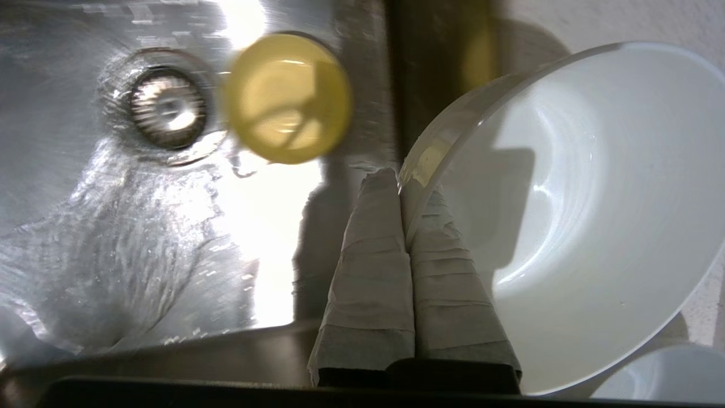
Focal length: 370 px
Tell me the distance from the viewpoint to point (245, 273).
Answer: 0.428 m
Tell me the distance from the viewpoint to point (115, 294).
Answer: 0.415 m
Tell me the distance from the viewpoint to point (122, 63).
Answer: 0.367 m
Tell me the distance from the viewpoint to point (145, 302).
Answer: 0.420 m
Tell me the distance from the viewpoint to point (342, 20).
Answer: 0.384 m
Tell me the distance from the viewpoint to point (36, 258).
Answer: 0.396 m
